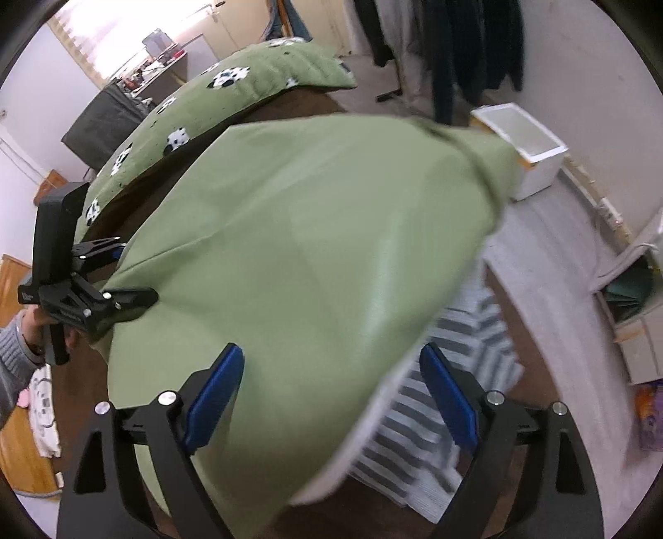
- Find the depth of the green quilt at 232,86. [cm] Roughly is fine. Don't use digits.
- forty-nine centimetres
- Find the depth of the white open box at 526,137. [cm] Roughly is fine. Don't use digits.
- sixty-three centimetres
- Find the depth of point 433,446. [cm] Roughly is fine. Don't use digits.
- eighteen centimetres
